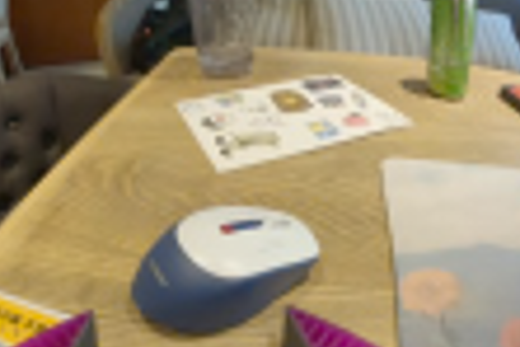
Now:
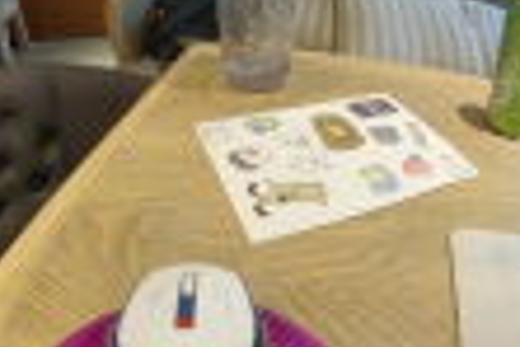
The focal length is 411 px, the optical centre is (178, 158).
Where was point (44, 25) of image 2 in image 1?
[35, 53]
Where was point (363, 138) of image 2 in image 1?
[311, 104]
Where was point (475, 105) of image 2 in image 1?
[417, 77]
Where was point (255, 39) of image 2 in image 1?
[222, 38]
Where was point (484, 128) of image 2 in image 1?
[423, 94]
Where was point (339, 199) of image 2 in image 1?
[288, 143]
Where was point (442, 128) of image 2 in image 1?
[382, 95]
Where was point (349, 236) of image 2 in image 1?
[294, 165]
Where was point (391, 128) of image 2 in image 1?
[336, 96]
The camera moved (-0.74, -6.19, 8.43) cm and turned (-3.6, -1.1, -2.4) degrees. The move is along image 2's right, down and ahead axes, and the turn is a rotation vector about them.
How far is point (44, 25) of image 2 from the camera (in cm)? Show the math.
In image 1: (35, 53)
Lens distortion: too large to triangulate
Depth ≈ 321.9 cm
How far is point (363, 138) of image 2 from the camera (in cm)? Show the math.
In image 1: (311, 104)
Lens distortion: too large to triangulate
Depth ≈ 33.8 cm
